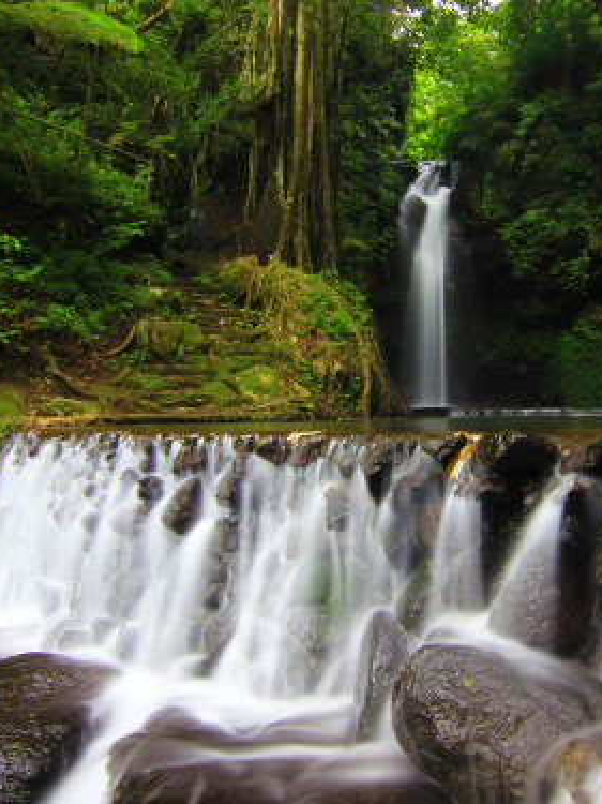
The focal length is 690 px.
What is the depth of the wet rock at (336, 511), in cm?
495.3
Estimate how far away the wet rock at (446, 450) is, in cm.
465.8
